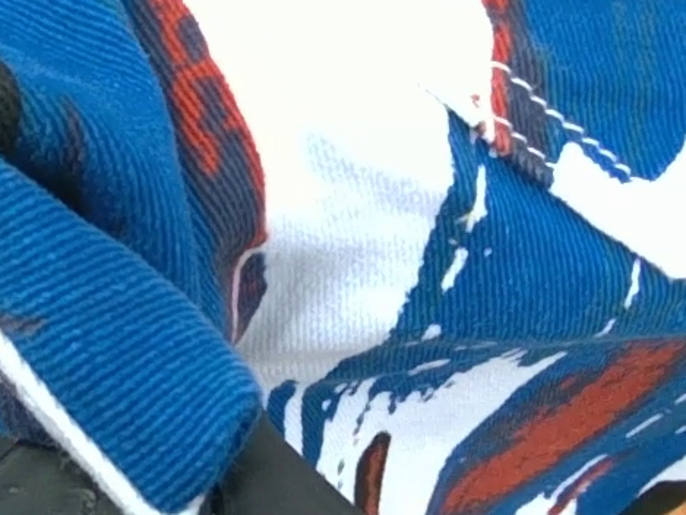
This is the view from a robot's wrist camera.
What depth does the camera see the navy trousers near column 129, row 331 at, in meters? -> ~0.087 meters.
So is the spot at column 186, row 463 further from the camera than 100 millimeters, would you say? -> No.
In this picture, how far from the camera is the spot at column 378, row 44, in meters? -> ~0.124 meters.
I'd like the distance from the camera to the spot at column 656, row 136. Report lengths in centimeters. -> ~13.9 centimeters.
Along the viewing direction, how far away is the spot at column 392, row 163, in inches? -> ~4.8 inches.
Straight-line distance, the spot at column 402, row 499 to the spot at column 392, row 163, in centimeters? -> ~7.5 centimeters.
